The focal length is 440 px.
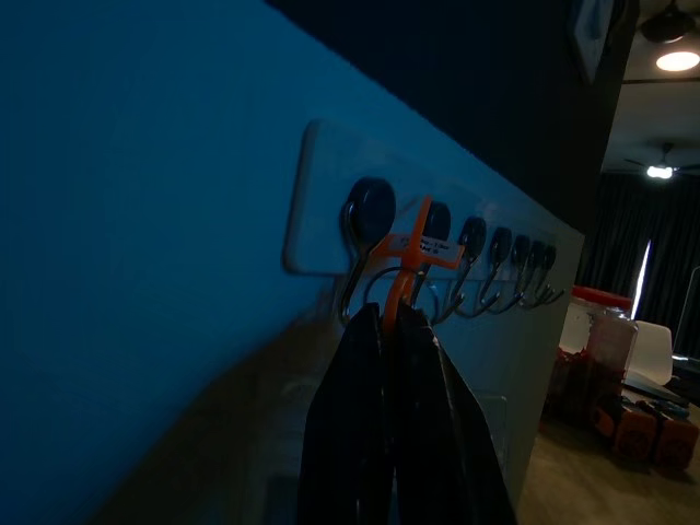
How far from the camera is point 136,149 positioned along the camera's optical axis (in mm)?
70

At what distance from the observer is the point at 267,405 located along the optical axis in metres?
0.107

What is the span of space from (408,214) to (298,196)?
0.143 feet

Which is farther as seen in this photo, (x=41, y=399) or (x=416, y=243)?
(x=416, y=243)

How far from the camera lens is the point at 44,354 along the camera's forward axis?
0.067 meters

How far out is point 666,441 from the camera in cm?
71.7

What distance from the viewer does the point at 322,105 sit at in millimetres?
100

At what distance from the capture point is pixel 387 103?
0.119 meters

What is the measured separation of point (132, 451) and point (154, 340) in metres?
0.021

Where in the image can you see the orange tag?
[421, 251]

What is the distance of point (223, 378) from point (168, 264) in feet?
0.097

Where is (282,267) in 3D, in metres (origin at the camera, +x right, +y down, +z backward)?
(-0.015, 0.001, -0.102)

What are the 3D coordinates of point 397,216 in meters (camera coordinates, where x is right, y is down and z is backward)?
(0.014, -0.014, -0.125)

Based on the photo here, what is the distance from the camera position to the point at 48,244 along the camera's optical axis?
0.064 metres

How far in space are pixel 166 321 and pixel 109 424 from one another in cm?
2.0

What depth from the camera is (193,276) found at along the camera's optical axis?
8.4 cm

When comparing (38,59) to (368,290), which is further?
(368,290)

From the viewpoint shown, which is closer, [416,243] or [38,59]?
[38,59]
